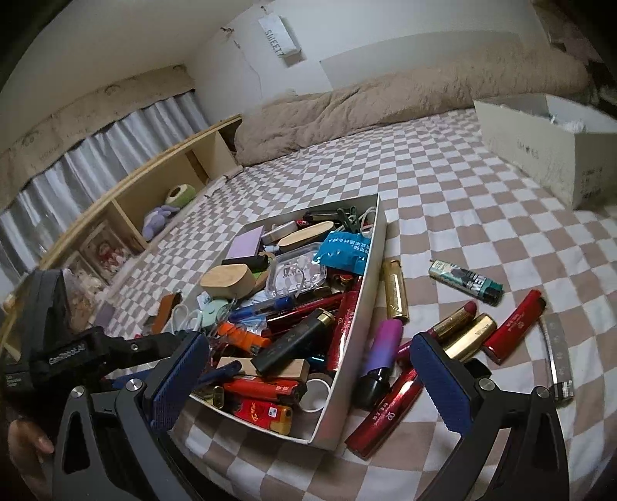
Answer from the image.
deeper object, the purple tube located at (382, 351) vs the spot at pixel (217, 83) - The spot at pixel (217, 83).
depth to the box located at (370, 270) - 22.4 cm.
the gold-cased lipstick located at (454, 321) camera distance - 16.1 cm.
nearer to lens (the spot at pixel (205, 195) / the spot at pixel (302, 311)) - The spot at pixel (302, 311).
range the gold-cased lipstick located at (454, 321) to the box located at (370, 270) - 9.4 cm.
the spot at pixel (236, 424) depth - 18.9 cm.
the spot at pixel (189, 163) depth value - 117.6 cm.
